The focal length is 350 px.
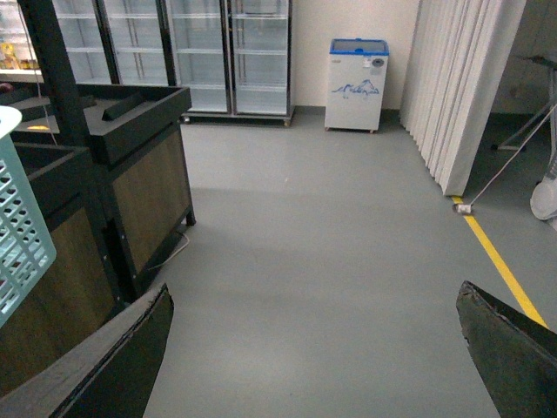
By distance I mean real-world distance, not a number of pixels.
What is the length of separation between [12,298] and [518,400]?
0.519 m

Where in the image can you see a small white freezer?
(357,83)

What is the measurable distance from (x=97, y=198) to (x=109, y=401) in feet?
3.520

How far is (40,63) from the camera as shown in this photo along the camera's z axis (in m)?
0.860

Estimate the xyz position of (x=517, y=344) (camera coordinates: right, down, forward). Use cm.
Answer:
(5.3, 2.9, 7.7)

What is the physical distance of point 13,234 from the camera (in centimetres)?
40.8

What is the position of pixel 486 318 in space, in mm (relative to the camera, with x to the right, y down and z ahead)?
(52, 26, 86)

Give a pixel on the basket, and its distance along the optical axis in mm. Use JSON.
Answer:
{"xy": [19, 219], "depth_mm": 428}

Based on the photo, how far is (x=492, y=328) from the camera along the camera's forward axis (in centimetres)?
8.4

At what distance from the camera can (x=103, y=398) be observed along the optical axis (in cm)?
6.8

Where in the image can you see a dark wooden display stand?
[131,174]

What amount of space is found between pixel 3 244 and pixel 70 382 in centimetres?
44.3

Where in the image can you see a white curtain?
[461,87]

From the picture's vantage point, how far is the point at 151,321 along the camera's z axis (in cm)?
8.5

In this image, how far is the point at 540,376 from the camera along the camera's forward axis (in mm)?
72

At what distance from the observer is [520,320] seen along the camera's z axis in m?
0.079

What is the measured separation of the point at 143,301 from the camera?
0.287 feet
